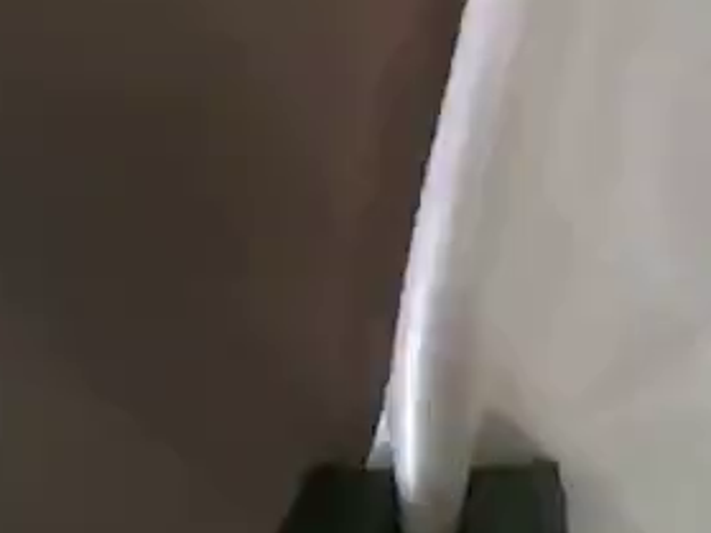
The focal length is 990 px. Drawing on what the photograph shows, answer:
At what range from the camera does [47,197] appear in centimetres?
16.2

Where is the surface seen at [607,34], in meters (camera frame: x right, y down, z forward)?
(0.042, -0.038, 0.157)

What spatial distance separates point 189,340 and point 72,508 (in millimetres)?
35

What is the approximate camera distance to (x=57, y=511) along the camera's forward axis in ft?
0.573

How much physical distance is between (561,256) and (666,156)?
2.4cm

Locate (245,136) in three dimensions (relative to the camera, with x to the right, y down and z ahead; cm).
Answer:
(-1.7, -2.1, 15.7)

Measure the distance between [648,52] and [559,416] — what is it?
63 mm

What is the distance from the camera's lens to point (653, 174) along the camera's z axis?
161 millimetres

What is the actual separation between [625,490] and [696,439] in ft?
0.051

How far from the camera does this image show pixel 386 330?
16.6cm

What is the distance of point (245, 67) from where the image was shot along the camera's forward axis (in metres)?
0.155

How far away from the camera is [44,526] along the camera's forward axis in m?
0.176

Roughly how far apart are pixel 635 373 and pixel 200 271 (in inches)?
2.95

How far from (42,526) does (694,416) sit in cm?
11.2

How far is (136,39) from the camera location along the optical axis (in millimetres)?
154

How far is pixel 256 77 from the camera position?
0.155 m

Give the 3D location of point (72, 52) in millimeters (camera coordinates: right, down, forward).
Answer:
(-42, -33, 155)

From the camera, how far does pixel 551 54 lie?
0.156 meters
